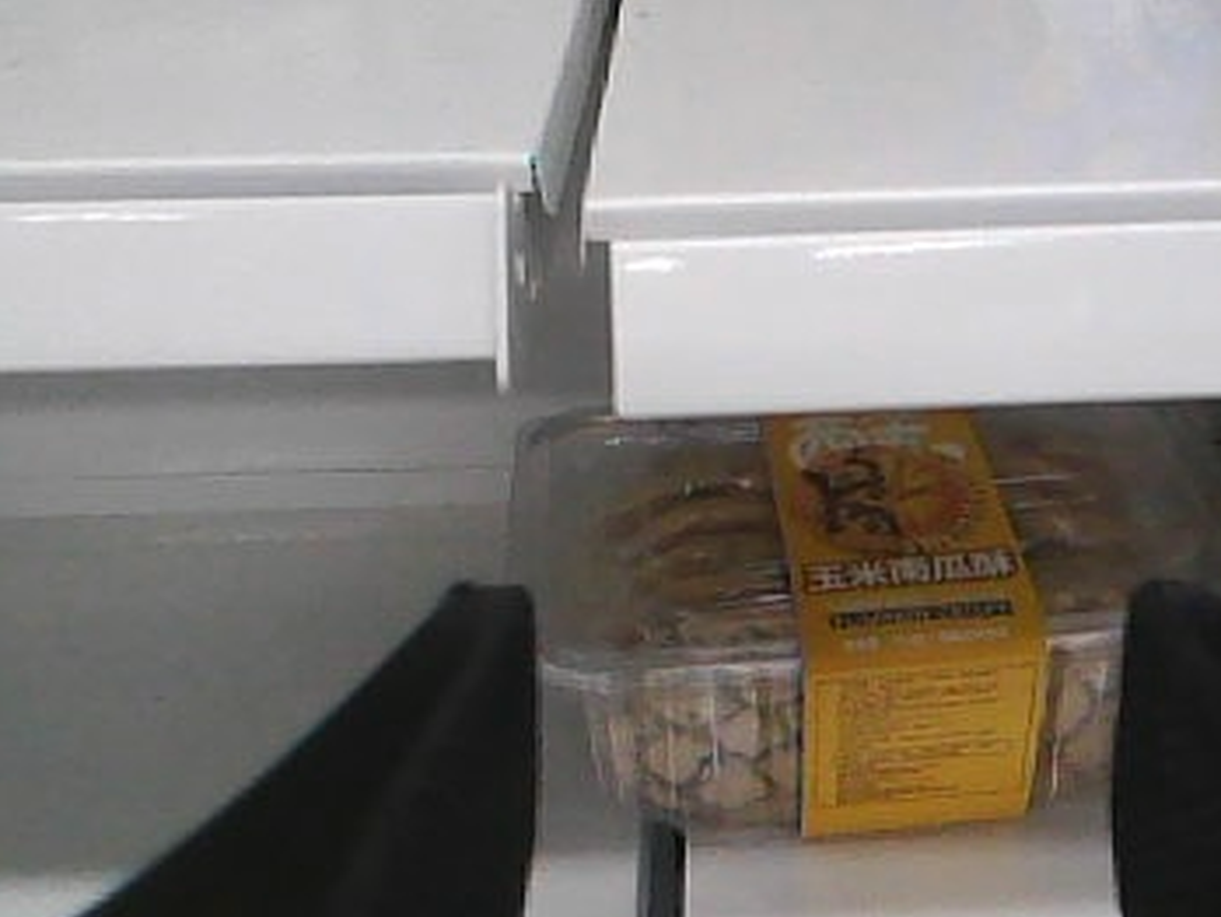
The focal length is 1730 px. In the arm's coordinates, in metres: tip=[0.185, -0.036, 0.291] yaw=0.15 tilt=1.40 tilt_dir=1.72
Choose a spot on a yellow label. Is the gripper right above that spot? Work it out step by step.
Yellow label: pixel (918, 603)
Spot straight below the gripper: below the image
Gap right in the image ≈ 0.036 m
Gap up in the image ≈ 0.299 m
Image right, in the arm's axes = (cos(yaw), sin(yaw)) = (cos(0.15), sin(0.15)) = (0.989, 0.149)
Image up, in the arm's axes = (-sin(yaw), cos(yaw)) = (-0.149, 0.989)
Move = gap right × image right + gap up × image up = 0.036 × (0.989, 0.149) + 0.299 × (-0.149, 0.989) = (-0.009, 0.301) m
New position = tip + move = (0.185, -0.036) + (-0.009, 0.301) = (0.176, 0.265) m
Length of the move = √((-0.009)² + 0.301²) = 0.301 m
Lined up (within 0.02 m)? 0.301 ≥ 0.02, so no
